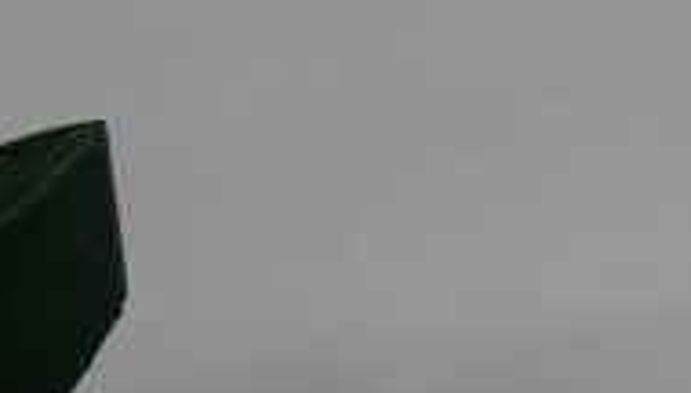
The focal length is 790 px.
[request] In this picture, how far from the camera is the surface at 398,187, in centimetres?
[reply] 24.3
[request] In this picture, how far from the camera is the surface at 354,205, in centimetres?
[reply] 23.6
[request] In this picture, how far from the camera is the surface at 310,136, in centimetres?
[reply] 25.4
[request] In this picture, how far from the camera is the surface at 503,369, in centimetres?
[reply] 20.4
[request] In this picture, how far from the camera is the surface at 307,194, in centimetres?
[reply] 23.7
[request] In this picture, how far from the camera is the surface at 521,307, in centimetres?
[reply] 21.7
